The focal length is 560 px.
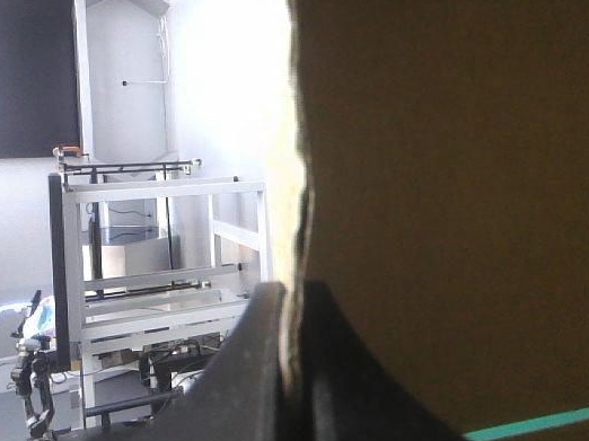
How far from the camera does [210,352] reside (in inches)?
96.58

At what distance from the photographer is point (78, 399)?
2.357 meters

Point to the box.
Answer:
(474, 158)

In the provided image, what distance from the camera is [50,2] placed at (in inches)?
137.69

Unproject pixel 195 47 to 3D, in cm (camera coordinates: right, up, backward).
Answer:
(-60.0, 105.1, -332.1)

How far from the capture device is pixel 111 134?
3.633 metres

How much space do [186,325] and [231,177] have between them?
843mm

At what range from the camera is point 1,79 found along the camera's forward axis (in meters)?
3.418

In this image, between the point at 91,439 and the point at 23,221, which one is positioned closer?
the point at 91,439

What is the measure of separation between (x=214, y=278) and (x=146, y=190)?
958mm

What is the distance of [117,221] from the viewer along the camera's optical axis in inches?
159.53

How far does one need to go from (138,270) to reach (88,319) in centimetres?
127.0

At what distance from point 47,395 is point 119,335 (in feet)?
1.145

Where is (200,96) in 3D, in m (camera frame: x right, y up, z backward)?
(-0.570, 0.752, -3.323)

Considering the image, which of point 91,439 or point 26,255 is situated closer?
point 91,439

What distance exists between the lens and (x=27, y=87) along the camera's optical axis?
136.27 inches

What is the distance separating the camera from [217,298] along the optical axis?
2863mm
